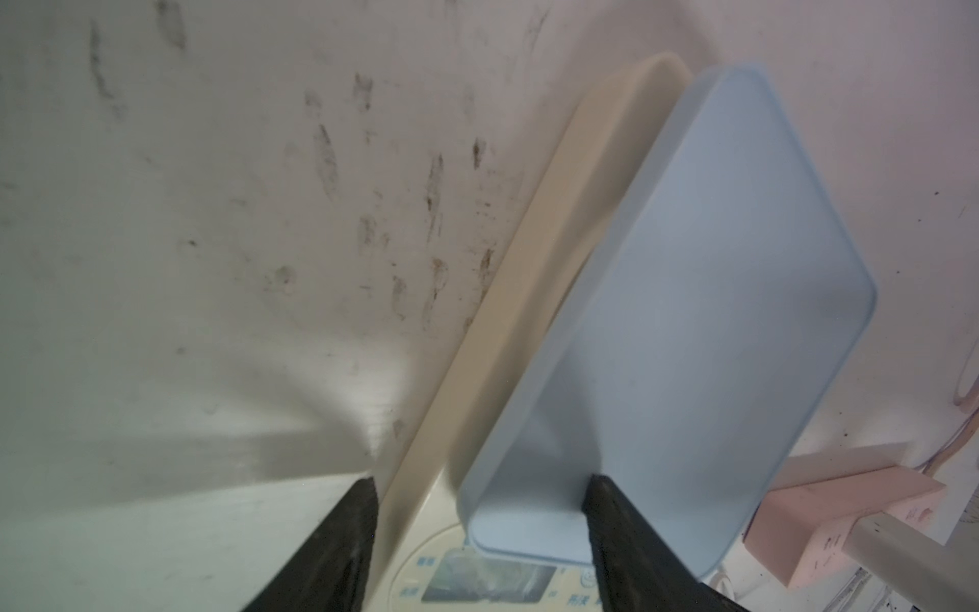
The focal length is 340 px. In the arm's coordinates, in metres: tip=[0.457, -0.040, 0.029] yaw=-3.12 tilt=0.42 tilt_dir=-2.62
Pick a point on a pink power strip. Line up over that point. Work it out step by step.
Pink power strip: pixel (803, 521)
Going straight down, the gripper lands at: (461, 448)
Error right in the image ≈ 0.193 m
Error up in the image ≈ -0.090 m
Image right, in the arm's axes = (cos(yaw), sin(yaw)) = (cos(-3.12), sin(-3.12)) = (-1.000, -0.022)
Image up, in the arm's axes = (-sin(yaw), cos(yaw)) = (0.022, -1.000)
Move = error right × image right + error up × image up = 0.193 × (-1.000, -0.022) + (-0.090) × (0.022, -1.000) = (-0.195, 0.086) m
Goal = tip + move = (0.457, -0.040) + (-0.195, 0.086) = (0.262, 0.046) m
Length of the move = √((-0.195)² + 0.086²) = 0.213 m
Lined up before the move (within 0.02 m)? 0.213 ≥ 0.02, so no
